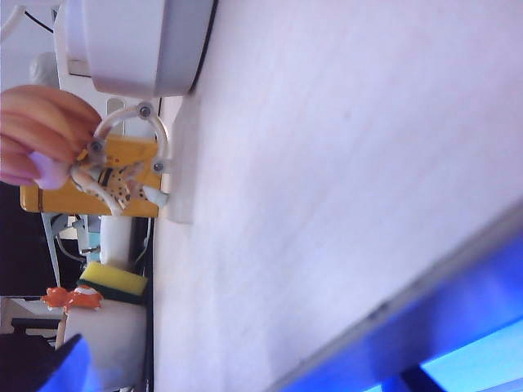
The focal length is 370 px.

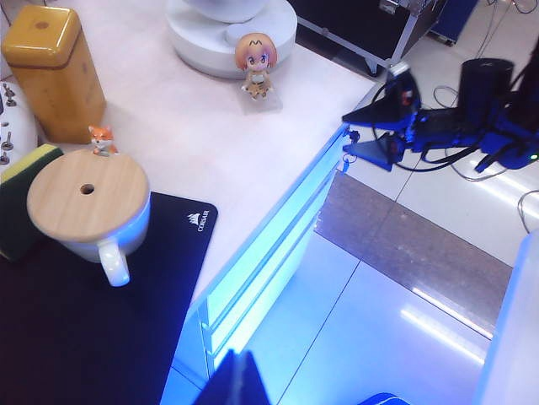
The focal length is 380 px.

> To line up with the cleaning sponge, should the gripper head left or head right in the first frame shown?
Left.
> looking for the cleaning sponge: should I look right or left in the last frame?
Left.
